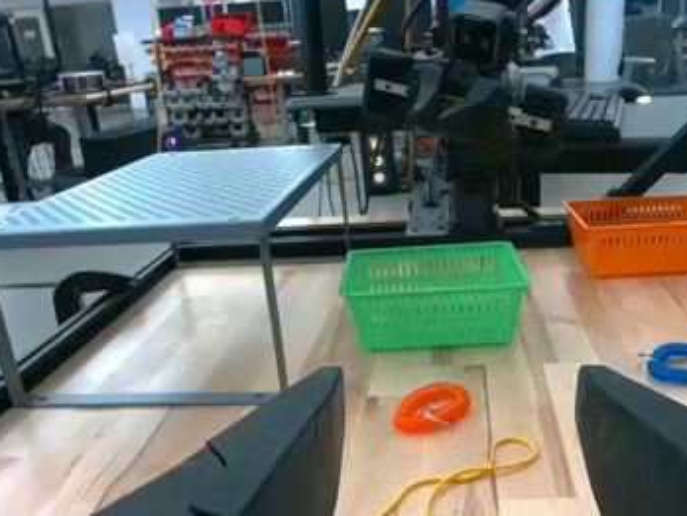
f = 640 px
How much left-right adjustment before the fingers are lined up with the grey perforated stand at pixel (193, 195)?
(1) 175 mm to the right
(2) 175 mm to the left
2
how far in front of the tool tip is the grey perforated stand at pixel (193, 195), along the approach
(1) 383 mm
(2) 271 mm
1
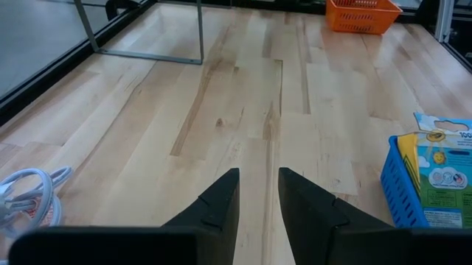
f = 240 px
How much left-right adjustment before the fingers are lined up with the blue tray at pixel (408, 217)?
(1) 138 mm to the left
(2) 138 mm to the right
2
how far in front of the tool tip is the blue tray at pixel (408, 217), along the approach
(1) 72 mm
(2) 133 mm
1
